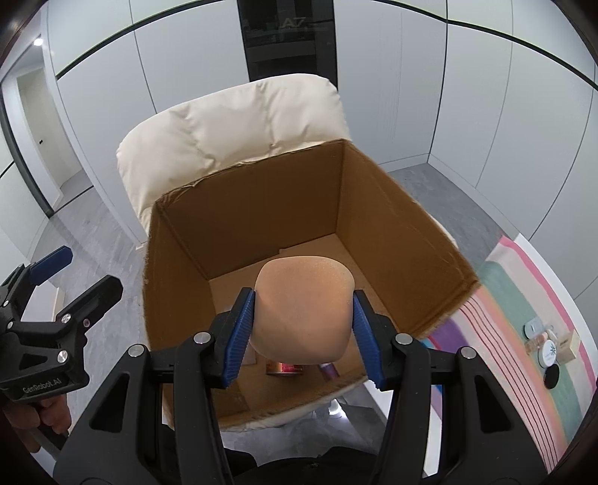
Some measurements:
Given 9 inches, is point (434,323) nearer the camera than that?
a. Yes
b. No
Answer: a. Yes
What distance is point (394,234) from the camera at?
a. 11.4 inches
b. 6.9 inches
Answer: a. 11.4 inches
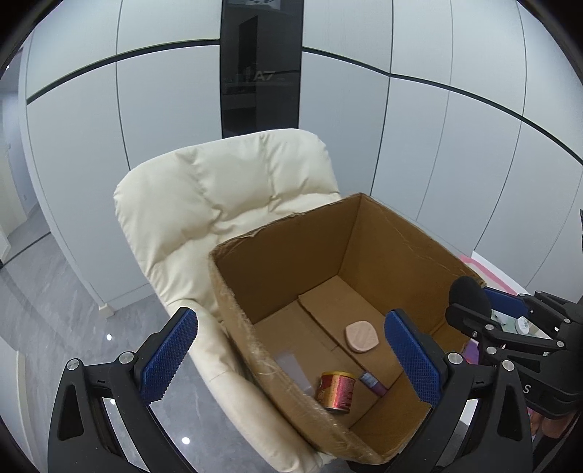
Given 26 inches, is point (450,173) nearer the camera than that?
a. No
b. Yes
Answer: a. No
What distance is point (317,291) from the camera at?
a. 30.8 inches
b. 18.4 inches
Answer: b. 18.4 inches
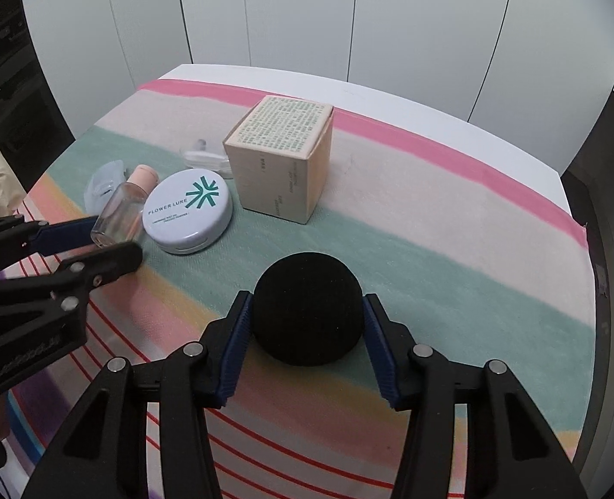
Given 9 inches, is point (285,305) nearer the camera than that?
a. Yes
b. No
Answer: a. Yes
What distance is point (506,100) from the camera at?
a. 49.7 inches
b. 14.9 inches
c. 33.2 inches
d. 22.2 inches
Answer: d. 22.2 inches
